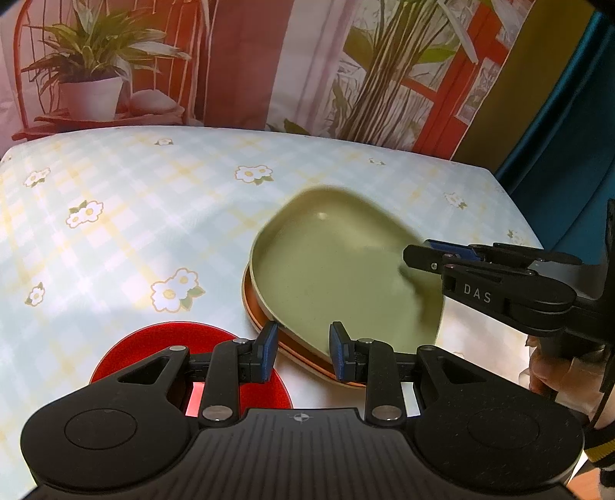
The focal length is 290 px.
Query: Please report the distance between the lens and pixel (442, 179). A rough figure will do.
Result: 0.40 meters
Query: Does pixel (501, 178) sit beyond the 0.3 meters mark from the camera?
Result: yes
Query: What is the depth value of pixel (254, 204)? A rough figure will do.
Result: 0.28 meters
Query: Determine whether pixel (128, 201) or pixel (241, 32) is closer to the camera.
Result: pixel (128, 201)
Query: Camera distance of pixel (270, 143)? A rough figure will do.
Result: 0.36 meters
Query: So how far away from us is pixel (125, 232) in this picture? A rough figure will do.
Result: 0.22 meters
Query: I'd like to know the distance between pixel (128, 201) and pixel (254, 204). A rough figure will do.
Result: 0.13 meters
